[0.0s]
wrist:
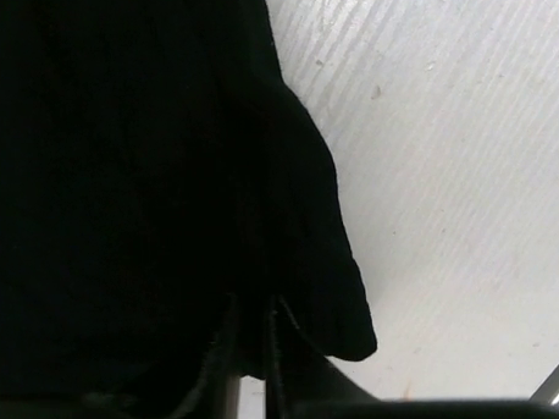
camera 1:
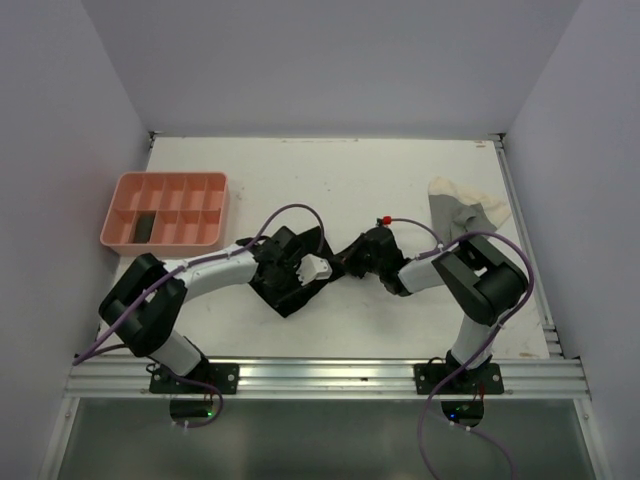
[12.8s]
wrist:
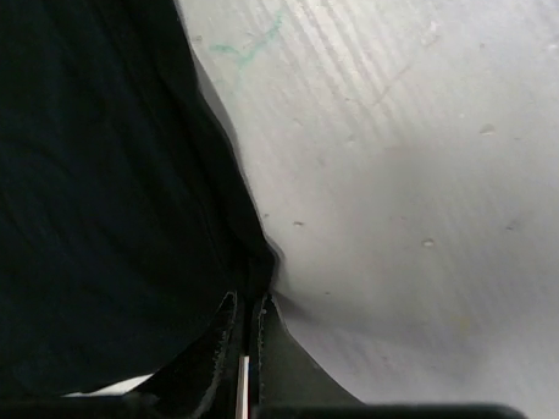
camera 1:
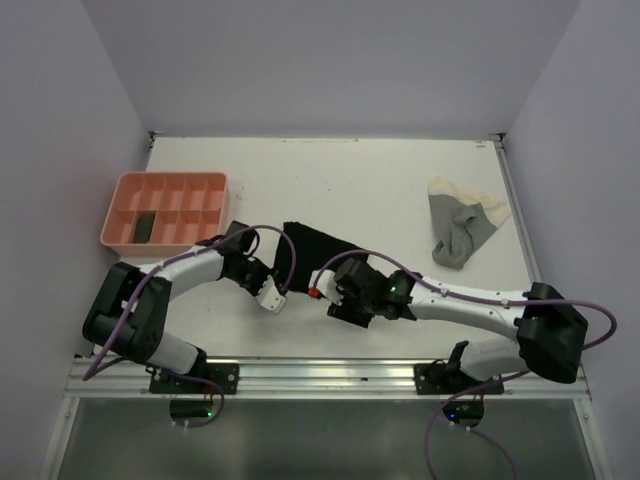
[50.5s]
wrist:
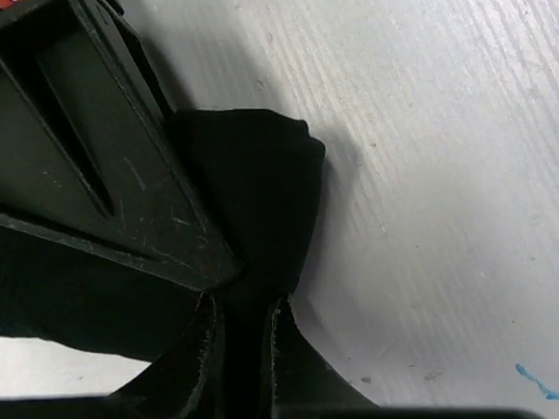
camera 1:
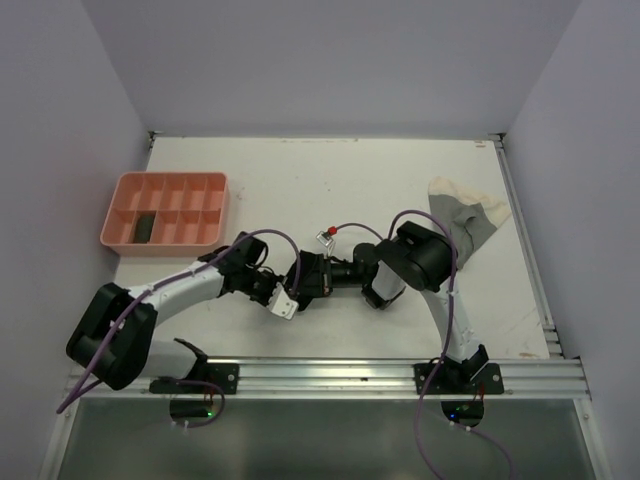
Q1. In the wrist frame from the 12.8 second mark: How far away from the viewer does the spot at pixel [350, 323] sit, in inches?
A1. 5.5

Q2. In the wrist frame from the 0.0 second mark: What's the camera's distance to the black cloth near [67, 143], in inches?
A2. 4.9

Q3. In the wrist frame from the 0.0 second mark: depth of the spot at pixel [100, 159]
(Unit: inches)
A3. 5.0

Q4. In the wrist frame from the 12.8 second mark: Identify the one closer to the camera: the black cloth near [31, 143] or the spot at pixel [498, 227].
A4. spot at pixel [498, 227]

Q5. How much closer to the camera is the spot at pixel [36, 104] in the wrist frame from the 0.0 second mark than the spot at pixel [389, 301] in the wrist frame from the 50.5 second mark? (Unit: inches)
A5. 1.4

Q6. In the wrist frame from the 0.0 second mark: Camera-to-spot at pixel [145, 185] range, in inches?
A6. 5.2

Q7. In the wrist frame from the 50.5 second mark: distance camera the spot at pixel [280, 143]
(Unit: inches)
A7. 5.6

